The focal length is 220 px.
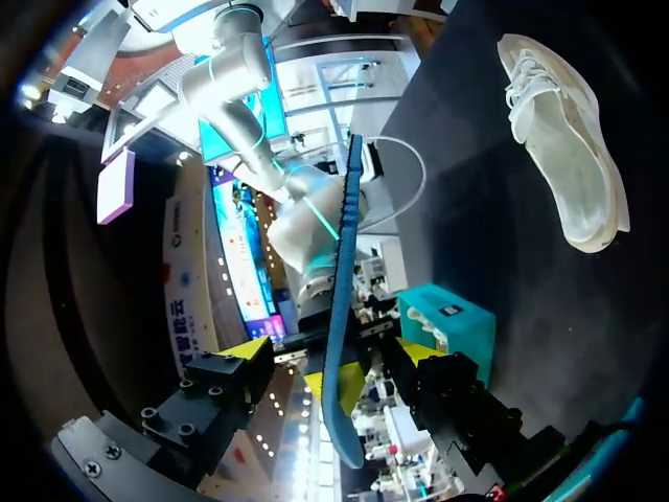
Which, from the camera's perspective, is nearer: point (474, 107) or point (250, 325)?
point (474, 107)

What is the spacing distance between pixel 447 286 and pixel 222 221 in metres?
6.692

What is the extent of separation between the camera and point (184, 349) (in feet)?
16.537

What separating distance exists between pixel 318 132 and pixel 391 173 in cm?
370.2

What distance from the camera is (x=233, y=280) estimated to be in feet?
21.134

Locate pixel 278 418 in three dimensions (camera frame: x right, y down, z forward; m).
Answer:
(-1.745, 5.282, 5.626)

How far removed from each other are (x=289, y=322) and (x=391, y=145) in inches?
263.44

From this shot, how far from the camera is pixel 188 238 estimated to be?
4.957 m

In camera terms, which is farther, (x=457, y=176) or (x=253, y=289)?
(x=253, y=289)

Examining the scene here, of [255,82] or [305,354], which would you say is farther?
[255,82]

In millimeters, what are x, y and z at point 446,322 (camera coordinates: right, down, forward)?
(261, 151, 440)

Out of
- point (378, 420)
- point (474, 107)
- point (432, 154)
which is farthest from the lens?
point (378, 420)

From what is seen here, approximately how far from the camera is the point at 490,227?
1.211 ft

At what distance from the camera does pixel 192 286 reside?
5087 mm

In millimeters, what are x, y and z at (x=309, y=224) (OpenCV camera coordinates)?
(-35, -51, 348)

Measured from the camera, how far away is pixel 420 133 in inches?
21.32

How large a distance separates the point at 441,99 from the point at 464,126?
101mm

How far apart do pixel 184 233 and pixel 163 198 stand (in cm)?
119.1

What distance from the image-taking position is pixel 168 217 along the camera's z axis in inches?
190.38

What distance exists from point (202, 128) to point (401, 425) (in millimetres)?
2497

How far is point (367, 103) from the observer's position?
1369 mm

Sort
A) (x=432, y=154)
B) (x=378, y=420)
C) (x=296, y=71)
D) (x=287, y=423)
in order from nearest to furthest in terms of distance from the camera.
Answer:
(x=432, y=154)
(x=296, y=71)
(x=378, y=420)
(x=287, y=423)

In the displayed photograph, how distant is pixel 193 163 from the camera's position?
16.329ft
